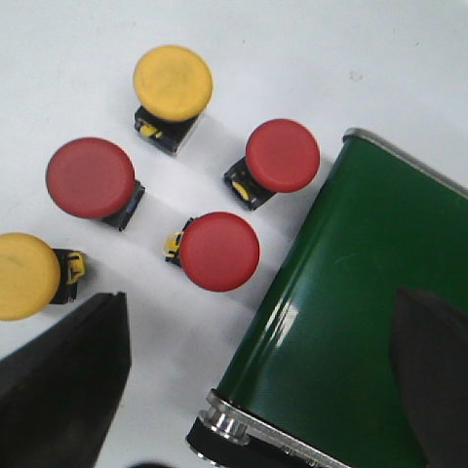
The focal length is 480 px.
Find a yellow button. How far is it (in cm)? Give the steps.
Pixel: (13, 270)
Opposite edges: (12, 233), (12, 319)
Apparent size = 319 - 233 = 86 px
Actual size ≈ 3.6 cm
Depth = focal length · actual size / apparent size = 480 · 3.6 / 86 = 20.1 cm
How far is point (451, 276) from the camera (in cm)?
25.1
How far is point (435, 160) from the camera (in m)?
0.336
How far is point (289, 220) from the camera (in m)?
0.309
